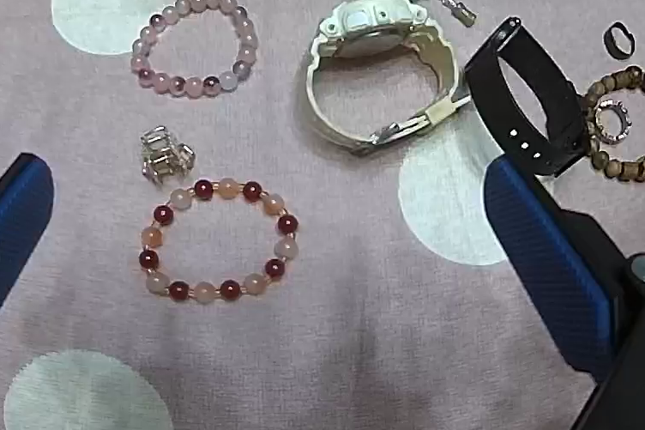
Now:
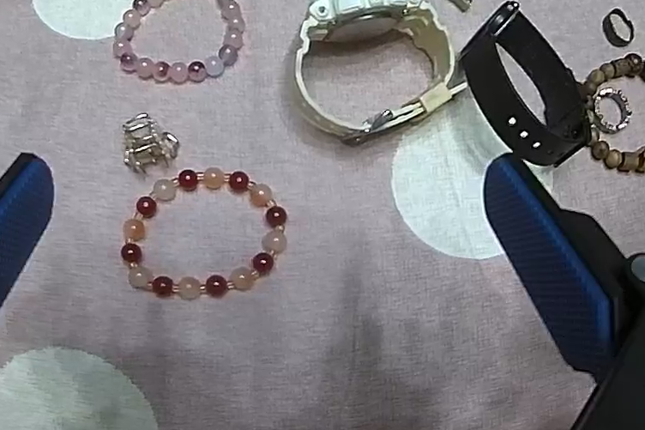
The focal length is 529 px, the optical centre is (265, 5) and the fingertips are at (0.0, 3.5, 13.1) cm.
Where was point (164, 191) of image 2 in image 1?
[181, 200]
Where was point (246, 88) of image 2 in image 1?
[259, 102]
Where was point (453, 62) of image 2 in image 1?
[457, 76]
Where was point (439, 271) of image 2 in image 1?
[441, 277]
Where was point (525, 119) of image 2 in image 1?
[526, 131]
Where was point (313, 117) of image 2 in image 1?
[322, 129]
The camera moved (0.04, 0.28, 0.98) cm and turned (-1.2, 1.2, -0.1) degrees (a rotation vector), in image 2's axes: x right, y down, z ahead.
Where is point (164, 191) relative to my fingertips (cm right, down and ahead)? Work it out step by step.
Match in image 1: (181, 200)
Lens distortion: small
Corrected for the turn = (181, 200) rotated by (1.2, -1.2, 0.1) degrees = (170, 188)
Parallax in x = 170 − 164 = 6 px, too small to triangulate
Depth by eye ≈ 19.2 cm
Right of the camera ≈ -3.9 cm
Down from the camera ≈ 7.1 cm
From the fingertips = (right, down, depth) − fingertips = (-3.9, 7.1, 19.2) − (0.0, 3.5, 13.1) = (-3.9, 3.6, 6.1) cm
Between the fingers? no
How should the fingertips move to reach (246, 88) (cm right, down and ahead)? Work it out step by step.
Match in image 1: (259, 102)
Lens distortion: small
Corrected for the turn = (259, 102) rotated by (1.2, -1.2, 0.1) degrees = (248, 91)
Parallax in y = 91 − 88 = 3 px, too small to triangulate
Depth by eye ≈ 21.9 cm
Right of the camera = (x − centre x) × depth ÷ focal length = (246 − 265) × 21.9 ÷ 529 = -0.8 cm
Down from the camera = (y − centre y) × depth ÷ focal length = (88 − 5) × 21.9 ÷ 529 = 3.4 cm
From the fingertips = (right, down, depth) − fingertips = (-0.8, 3.4, 21.9) − (0.0, 3.5, 13.1) = (-0.8, -0.1, 8.8) cm
Between the fingers? no
